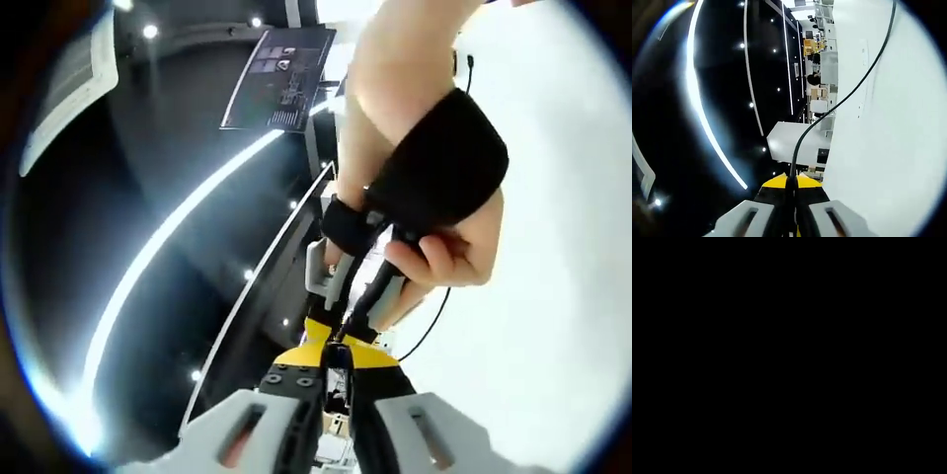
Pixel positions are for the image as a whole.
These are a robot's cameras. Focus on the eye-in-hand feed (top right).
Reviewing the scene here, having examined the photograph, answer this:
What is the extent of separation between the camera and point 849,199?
0.816ft

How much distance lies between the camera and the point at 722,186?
6.132ft

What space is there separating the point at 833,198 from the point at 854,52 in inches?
29.69

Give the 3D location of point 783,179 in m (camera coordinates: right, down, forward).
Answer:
(-0.008, 0.055, 0.096)

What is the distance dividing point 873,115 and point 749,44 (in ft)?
11.280

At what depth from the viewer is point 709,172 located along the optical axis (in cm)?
159.0

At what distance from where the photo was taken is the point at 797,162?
338.1cm

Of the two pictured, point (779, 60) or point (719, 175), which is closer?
point (719, 175)

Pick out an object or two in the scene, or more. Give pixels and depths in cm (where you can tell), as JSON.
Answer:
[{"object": "thin cable", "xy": [849, 94]}, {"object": "white box", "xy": [791, 143], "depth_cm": 304.1}]

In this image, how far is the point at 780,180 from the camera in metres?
0.094

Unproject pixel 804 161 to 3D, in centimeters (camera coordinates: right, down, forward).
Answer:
(44.0, 118.8, 324.7)

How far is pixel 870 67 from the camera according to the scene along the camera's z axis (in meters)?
0.176

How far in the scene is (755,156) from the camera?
125.83 inches

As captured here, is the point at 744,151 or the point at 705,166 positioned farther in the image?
the point at 744,151

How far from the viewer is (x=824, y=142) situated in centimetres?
277.9

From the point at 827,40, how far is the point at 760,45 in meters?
2.329

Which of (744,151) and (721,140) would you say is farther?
(744,151)

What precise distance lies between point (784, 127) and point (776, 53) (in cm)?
310.3
